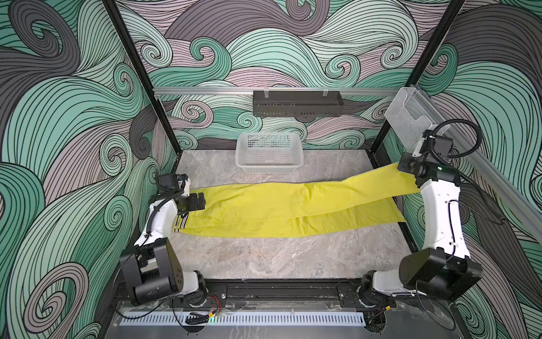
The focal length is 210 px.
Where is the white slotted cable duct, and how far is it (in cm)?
(148, 318), 71.1 cm
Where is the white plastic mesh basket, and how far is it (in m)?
(258, 153), 1.214 m
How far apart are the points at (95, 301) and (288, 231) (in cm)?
71.4
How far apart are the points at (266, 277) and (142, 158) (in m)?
0.745
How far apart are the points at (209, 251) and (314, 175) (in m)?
0.642
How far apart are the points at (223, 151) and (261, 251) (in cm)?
63.1
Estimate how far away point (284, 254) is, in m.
0.851
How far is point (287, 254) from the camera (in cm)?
85.2
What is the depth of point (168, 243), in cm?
43.7
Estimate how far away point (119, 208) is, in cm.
78.4
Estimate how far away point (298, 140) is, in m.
1.166
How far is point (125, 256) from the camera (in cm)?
41.6
